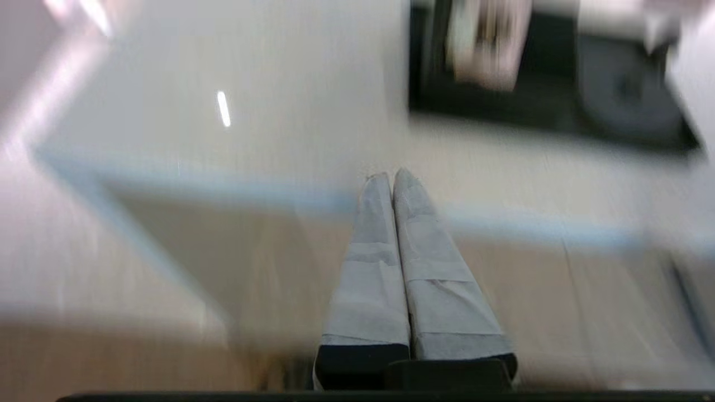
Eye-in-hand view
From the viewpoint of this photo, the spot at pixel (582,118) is 44 cm away.
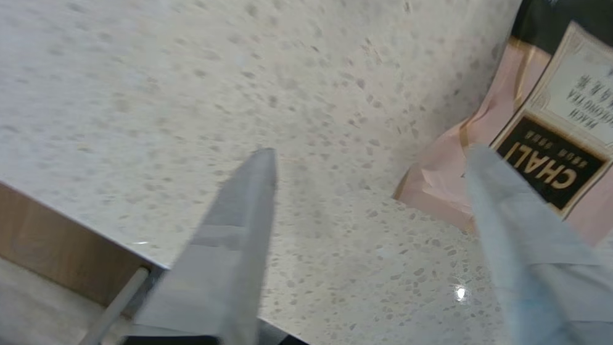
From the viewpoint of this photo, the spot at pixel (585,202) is 15 cm away.
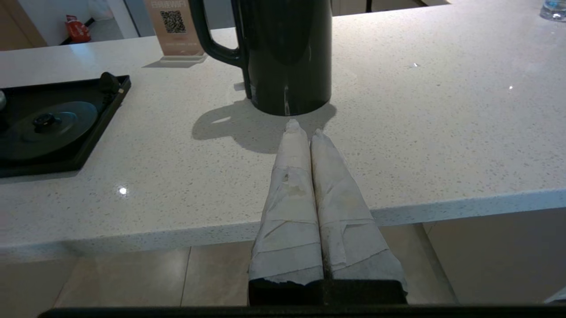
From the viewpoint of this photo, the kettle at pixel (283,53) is 38 cm away.
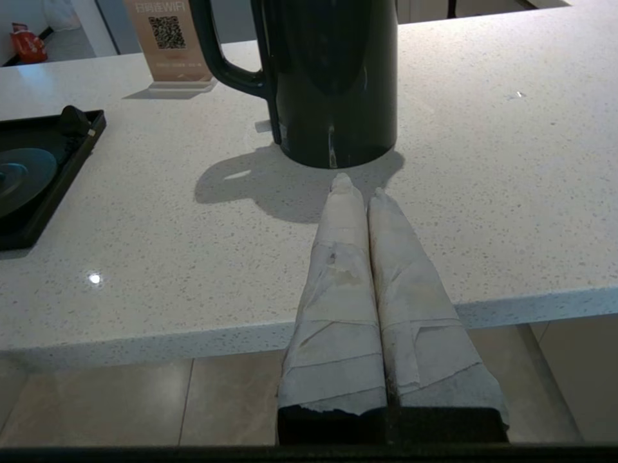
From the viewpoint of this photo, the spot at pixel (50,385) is 123 cm away.
